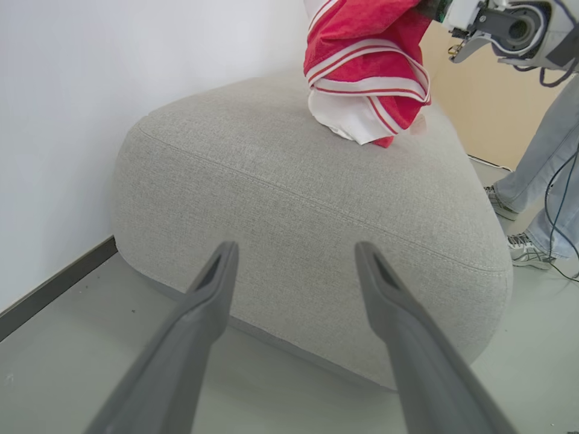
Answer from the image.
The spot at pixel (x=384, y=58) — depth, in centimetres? 33.1 cm
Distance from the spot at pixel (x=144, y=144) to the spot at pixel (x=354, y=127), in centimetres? 27.0 cm
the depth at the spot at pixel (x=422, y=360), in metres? 0.062 m
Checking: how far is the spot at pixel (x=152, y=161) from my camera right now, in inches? 14.2 in
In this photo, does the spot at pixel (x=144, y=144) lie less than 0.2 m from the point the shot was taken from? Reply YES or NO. NO
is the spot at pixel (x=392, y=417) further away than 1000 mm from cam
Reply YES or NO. NO
